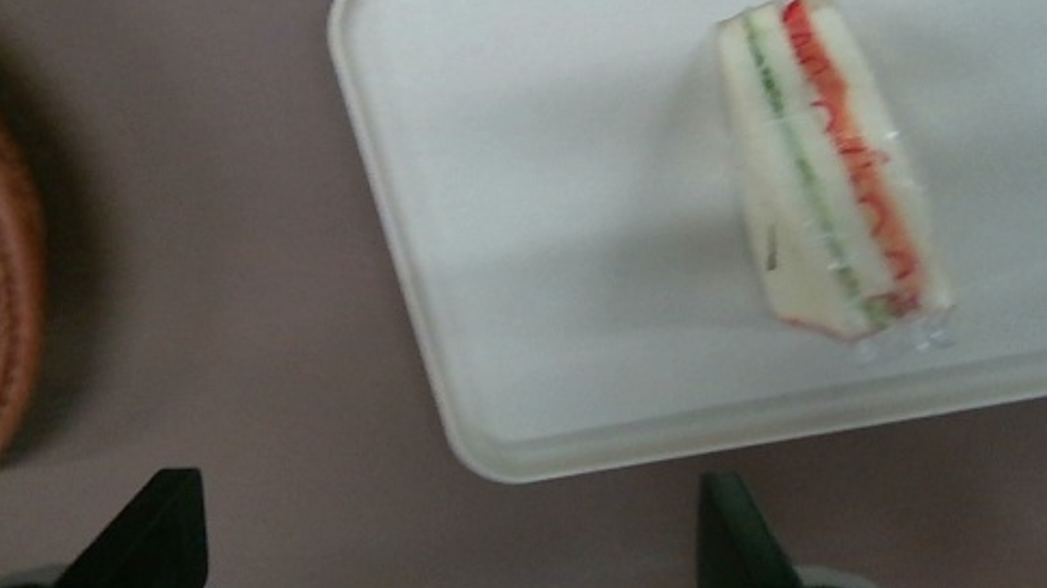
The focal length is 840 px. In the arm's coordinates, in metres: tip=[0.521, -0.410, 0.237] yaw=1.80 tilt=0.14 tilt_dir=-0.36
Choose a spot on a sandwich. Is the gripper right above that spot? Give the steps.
Sandwich: at (829, 169)
Going straight down, the gripper lands at: (531, 183)
Error right in the picture ≈ 0.115 m
Error up in the picture ≈ 0.023 m
Picture right, in the arm's axes = (cos(yaw), sin(yaw)) = (cos(1.80), sin(1.80)) = (-0.227, 0.974)
Picture up, in the arm's axes = (-sin(yaw), cos(yaw)) = (-0.974, -0.227)
Move = error right · picture right + error up · picture up = 0.115 · (-0.227, 0.974) + 0.023 · (-0.974, -0.227) = (-0.049, 0.107) m
Goal = tip + move = (0.521, -0.410) + (-0.049, 0.107) = (0.472, -0.303) m
Length of the move = √((-0.049)² + 0.107²) = 0.118 m
Lined up (within 0.02 m)? 0.118 ≥ 0.02, so no
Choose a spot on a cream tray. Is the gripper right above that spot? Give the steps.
Cream tray: at (537, 225)
Going straight down, the gripper lands at: (531, 183)
Error right in the picture ≈ 0.002 m
Error up in the picture ≈ -0.021 m
Picture right, in the arm's axes = (cos(yaw), sin(yaw)) = (cos(1.80), sin(1.80)) = (-0.227, 0.974)
Picture up, in the arm's axes = (-sin(yaw), cos(yaw)) = (-0.974, -0.227)
Move = error right · picture right + error up · picture up = 0.002 · (-0.227, 0.974) + (-0.021) · (-0.974, -0.227) = (0.020, 0.007) m
Goal = tip + move = (0.521, -0.410) + (0.020, 0.007) = (0.541, -0.403) m
Length of the move = √(0.020² + 0.007²) = 0.021 m
Lined up (within 0.02 m)? 0.021 ≥ 0.02, so no
